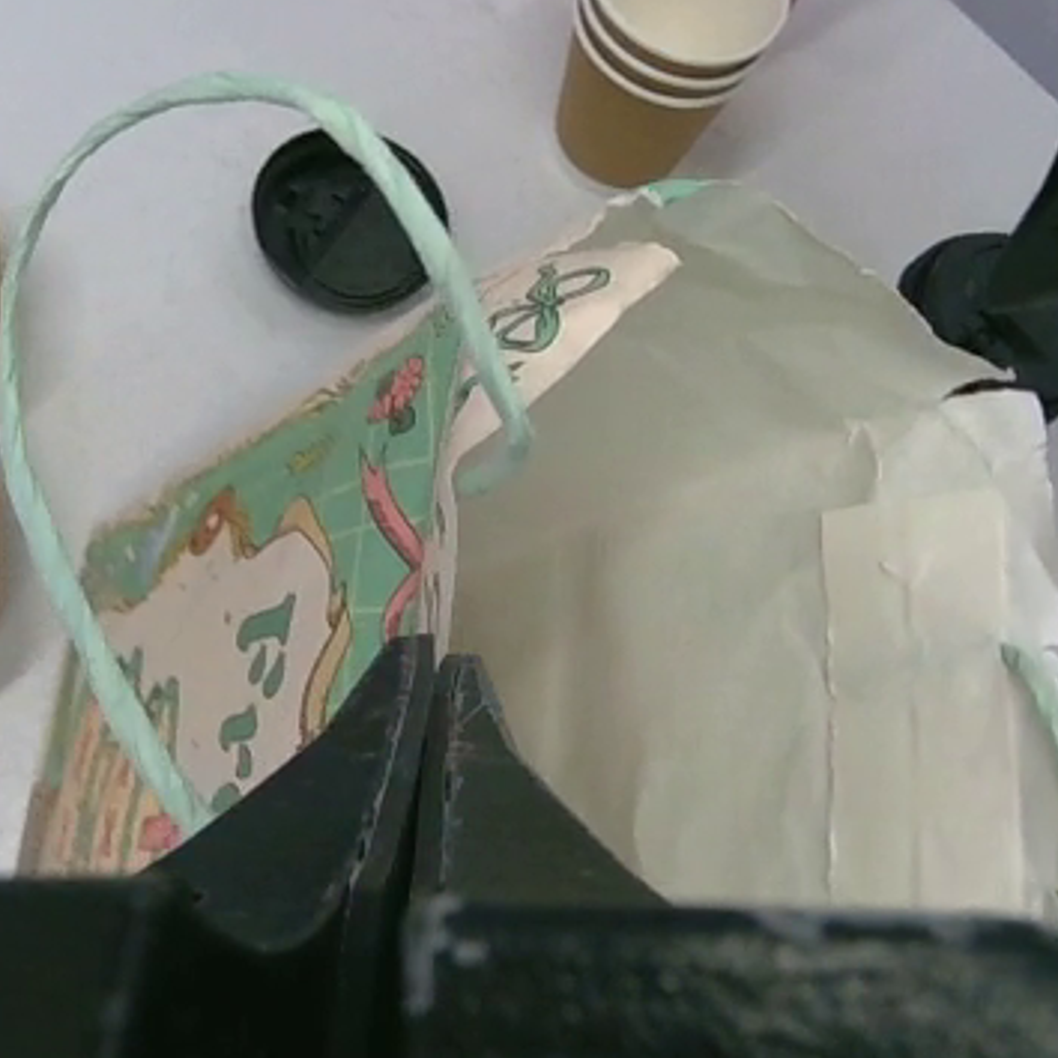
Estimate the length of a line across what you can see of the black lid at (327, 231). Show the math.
Actual span ≈ 8.6 cm
Opposite edges: (276, 154), (379, 308)
Apparent span = √((379 − 276)² + (308 − 154)²) = 185 px
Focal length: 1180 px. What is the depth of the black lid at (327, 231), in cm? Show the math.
Distance = focal length × actual span / apparent span = 1180 × 8.6 / 185 = 54.9 cm
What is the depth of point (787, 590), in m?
0.282
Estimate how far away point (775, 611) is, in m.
0.282
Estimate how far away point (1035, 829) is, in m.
0.244
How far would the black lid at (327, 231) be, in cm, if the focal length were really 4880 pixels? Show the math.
Distance = focal length × actual span / apparent span = 4880 × 8.6 / 185 = 226.9 cm
